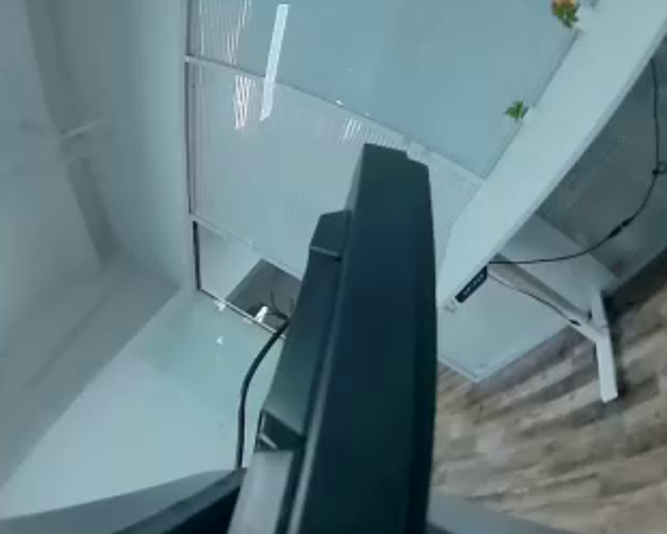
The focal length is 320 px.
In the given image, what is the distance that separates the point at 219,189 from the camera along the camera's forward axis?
2.053 metres

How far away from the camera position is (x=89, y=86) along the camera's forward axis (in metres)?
1.876

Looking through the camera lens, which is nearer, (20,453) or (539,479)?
(539,479)

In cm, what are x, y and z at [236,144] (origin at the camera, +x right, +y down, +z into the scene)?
(-53.0, -70.8, 176.7)

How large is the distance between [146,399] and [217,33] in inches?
104.94

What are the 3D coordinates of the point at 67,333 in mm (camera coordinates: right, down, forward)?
(-2473, 555, 2376)

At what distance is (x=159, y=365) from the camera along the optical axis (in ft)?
8.199

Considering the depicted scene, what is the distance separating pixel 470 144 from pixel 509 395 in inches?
51.75

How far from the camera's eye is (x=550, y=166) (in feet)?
2.317

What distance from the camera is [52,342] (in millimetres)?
2280

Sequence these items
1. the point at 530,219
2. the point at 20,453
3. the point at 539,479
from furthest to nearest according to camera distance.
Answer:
1. the point at 20,453
2. the point at 530,219
3. the point at 539,479

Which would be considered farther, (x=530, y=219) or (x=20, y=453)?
(x=20, y=453)

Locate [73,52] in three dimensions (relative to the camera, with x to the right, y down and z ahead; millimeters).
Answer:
(-1745, -1620, 1698)

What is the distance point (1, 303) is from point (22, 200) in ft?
3.093

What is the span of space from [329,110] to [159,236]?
2003 mm

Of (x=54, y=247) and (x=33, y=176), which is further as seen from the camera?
(x=54, y=247)

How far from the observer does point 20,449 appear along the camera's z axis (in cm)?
168.6

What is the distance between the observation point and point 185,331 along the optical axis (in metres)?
2.753

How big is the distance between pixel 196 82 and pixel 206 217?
97.5 cm

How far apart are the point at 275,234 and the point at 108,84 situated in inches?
63.02

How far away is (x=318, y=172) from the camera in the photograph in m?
1.674

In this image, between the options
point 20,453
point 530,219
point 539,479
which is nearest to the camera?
point 539,479

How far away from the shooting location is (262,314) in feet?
9.678
